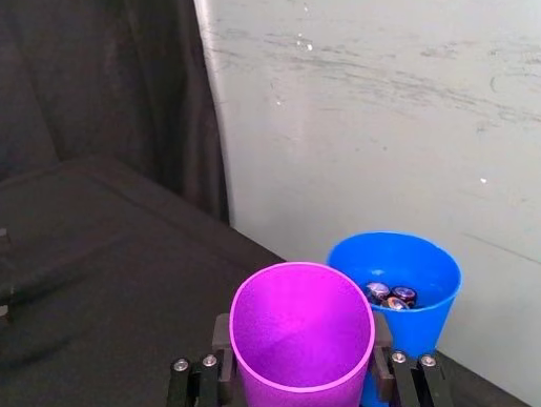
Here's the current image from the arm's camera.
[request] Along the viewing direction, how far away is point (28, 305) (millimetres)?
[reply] 444
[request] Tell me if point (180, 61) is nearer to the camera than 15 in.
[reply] no
